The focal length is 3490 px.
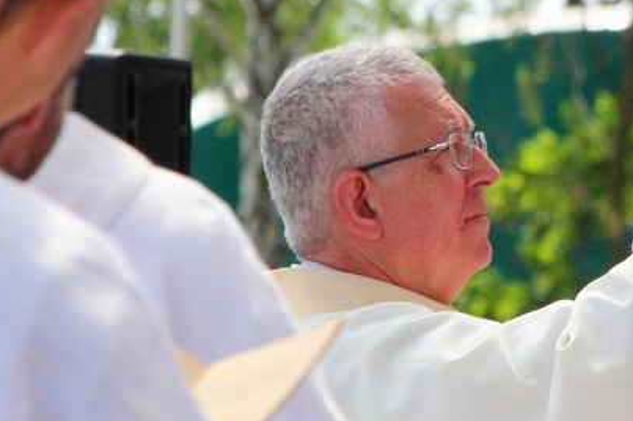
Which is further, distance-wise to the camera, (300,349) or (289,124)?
(289,124)

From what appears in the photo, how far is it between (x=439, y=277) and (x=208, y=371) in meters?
3.73

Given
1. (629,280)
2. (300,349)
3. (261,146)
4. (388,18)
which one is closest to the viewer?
(300,349)

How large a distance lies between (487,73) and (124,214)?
1906 cm

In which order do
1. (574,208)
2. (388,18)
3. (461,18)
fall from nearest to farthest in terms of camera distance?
1. (574,208)
2. (461,18)
3. (388,18)

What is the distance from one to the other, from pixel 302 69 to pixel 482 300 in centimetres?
1325

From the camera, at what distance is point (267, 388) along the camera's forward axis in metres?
2.25

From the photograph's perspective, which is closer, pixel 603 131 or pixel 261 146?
pixel 261 146

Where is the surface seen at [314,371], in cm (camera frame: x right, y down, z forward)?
(0, 13, 273)

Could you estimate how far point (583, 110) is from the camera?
819 inches

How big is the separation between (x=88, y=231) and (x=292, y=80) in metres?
4.12

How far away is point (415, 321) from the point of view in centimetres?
572

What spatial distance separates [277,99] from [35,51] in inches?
153

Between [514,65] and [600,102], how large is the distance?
5.45ft

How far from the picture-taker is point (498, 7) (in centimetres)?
2465

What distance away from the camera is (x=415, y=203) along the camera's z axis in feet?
19.8

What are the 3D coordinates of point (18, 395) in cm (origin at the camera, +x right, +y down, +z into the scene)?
(-17, 10, 195)

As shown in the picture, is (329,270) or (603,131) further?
(603,131)

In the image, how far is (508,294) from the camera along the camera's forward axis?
19.3 metres

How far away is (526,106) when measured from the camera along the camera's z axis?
67.1ft

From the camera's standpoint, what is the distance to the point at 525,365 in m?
5.37

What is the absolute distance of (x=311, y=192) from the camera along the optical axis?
20.0ft

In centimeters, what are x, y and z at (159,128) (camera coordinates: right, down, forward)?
(-30, -16, 668)
